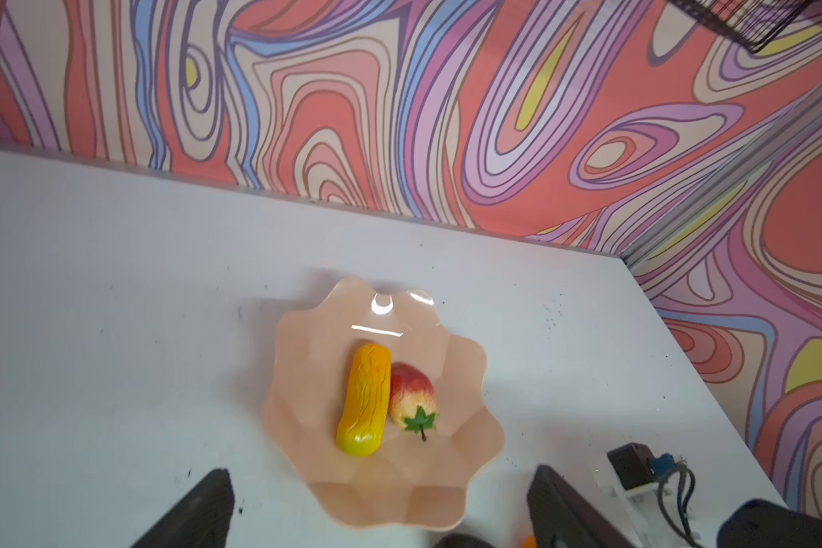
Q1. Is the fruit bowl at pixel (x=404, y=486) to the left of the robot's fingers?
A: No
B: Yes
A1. A: No

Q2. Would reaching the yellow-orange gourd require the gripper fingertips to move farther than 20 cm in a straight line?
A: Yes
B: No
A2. A: Yes

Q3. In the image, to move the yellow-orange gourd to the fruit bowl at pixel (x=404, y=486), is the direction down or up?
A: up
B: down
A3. B: down

